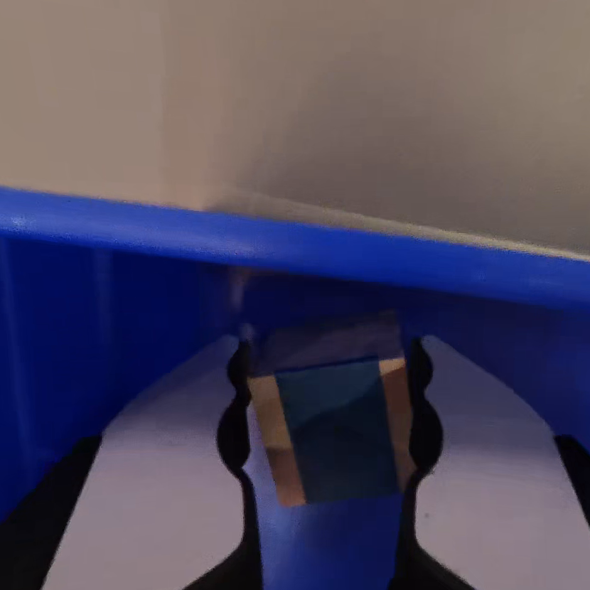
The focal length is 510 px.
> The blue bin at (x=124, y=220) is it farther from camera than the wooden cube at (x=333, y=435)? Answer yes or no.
no
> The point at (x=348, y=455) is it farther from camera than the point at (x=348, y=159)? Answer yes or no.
no
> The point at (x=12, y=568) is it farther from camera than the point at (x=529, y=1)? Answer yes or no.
no
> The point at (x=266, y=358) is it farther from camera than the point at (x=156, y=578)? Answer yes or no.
yes
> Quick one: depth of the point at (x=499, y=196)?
around 14.7 centimetres
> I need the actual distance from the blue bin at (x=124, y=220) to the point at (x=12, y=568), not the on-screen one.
around 5.0 centimetres
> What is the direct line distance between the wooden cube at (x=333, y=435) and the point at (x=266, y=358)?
around 2.7 centimetres
